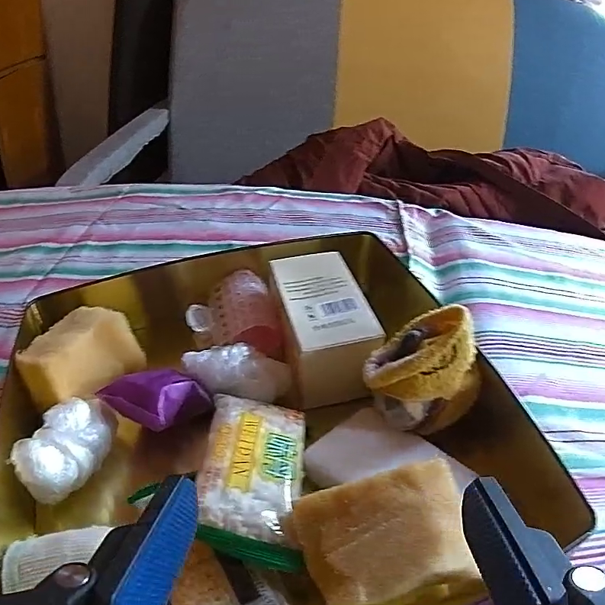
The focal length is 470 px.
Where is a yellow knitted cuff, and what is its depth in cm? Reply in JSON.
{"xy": [426, 359], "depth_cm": 23.7}
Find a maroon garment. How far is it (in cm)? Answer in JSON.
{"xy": [454, 181], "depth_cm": 62.6}
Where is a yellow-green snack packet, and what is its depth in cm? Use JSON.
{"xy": [255, 470], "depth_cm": 21.6}
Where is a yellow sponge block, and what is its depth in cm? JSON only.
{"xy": [78, 352], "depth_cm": 26.3}
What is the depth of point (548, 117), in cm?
87.3
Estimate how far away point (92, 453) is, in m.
0.24
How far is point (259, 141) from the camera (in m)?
0.95
